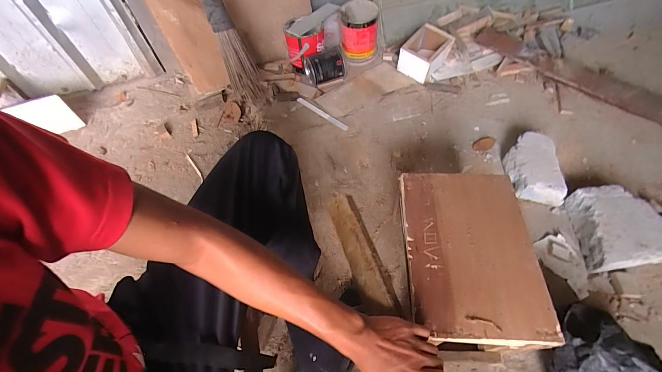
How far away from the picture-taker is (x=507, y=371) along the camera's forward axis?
24.39 inches

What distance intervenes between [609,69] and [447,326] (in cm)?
121.2

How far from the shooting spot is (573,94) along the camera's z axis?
3.363 ft

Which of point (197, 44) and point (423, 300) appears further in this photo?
point (197, 44)

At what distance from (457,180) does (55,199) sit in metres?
0.619

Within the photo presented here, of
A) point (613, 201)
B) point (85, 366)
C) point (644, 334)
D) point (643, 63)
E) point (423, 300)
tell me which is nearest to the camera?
point (85, 366)

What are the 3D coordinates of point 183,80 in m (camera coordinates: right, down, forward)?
(-0.630, -0.450, 1.278)

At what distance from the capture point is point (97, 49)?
1.181 meters

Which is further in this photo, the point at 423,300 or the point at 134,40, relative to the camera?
the point at 134,40

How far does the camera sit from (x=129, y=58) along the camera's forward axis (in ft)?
4.037

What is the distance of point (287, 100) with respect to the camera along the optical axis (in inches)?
44.05

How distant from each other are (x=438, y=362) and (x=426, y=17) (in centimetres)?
130.3

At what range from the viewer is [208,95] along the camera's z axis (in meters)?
1.182

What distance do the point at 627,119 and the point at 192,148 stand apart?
4.757 ft

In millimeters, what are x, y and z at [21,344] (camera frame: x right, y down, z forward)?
(-205, 106, 199)

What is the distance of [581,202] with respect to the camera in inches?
30.37

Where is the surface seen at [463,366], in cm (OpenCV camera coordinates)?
(27.9, 38.0, 62.8)

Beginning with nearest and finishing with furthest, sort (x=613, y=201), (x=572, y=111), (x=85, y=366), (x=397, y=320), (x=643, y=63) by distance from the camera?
(x=85, y=366)
(x=397, y=320)
(x=613, y=201)
(x=572, y=111)
(x=643, y=63)

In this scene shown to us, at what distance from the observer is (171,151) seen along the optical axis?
1.069 m

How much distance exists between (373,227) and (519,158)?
0.457 m

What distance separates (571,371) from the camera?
53.2 centimetres

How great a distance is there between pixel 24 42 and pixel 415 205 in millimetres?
1474
